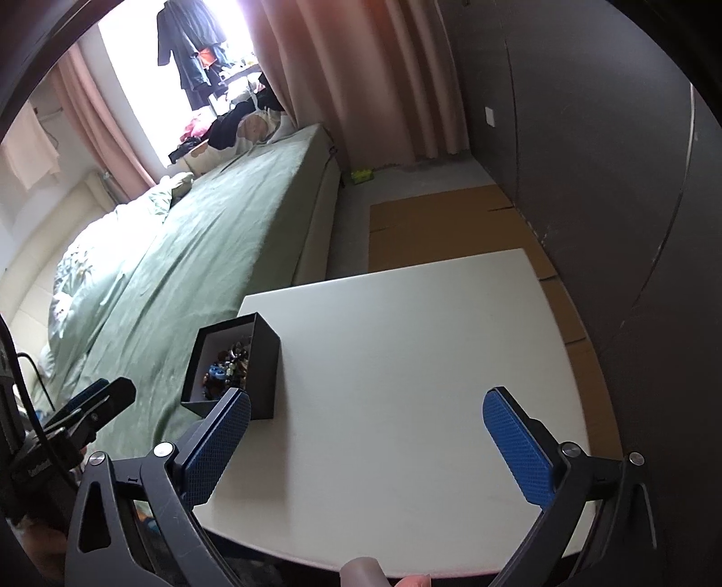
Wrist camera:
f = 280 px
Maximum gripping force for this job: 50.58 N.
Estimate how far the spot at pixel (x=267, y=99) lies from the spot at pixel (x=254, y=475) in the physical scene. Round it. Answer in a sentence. The distance separating the spot at pixel (x=254, y=475) and the spot at pixel (x=267, y=99) is roughly 172 cm.
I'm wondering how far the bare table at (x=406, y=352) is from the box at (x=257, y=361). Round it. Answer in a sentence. The distance of the box at (x=257, y=361) from the bare table at (x=406, y=352) is about 16 cm.
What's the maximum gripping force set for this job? 50.58 N
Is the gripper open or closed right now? It's open.
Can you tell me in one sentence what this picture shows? A gripper with blue pads is held over a white table with an open black box of small items on it, in a bedroom with a green-covered bed and pinkish curtains.
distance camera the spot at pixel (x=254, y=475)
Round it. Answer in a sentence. Along the camera's viewing axis, the spot at pixel (x=254, y=475) is 24 cm out.
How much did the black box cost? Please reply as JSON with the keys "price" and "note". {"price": null, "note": "The price can't be told from the photo."}
